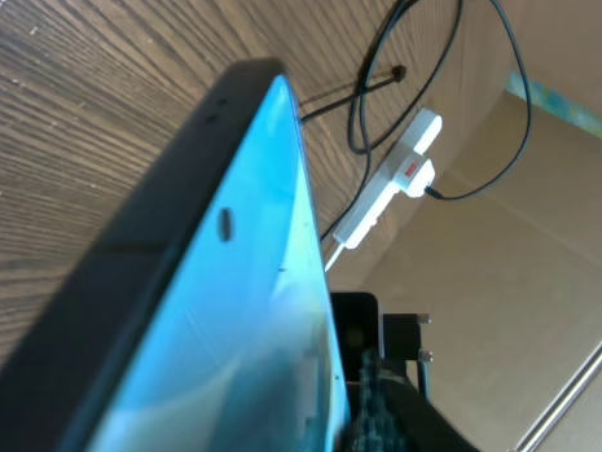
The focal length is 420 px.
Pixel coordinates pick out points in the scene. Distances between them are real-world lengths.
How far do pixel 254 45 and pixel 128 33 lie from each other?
0.080 m

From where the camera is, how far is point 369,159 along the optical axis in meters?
0.482

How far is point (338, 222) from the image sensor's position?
53.9cm

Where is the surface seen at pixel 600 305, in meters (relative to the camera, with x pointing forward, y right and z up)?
(0.785, 0.573, -0.151)

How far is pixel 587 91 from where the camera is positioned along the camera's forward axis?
74.4cm

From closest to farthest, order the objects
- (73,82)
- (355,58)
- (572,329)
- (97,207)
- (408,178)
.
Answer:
(73,82)
(97,207)
(355,58)
(408,178)
(572,329)

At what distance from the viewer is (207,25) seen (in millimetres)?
209

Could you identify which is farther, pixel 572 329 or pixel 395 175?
pixel 572 329

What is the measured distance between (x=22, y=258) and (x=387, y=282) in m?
0.794

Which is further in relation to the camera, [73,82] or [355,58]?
[355,58]

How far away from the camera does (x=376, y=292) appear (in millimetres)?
928

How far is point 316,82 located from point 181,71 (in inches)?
5.00

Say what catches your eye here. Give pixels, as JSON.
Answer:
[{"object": "screen", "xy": [219, 292]}]

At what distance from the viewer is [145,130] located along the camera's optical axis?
21.8 cm

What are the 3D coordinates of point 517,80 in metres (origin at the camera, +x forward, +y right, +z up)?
(0.870, 0.455, 0.305)

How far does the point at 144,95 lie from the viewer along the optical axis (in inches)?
8.07

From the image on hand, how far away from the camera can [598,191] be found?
2.669ft

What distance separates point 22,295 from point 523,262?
0.860 metres
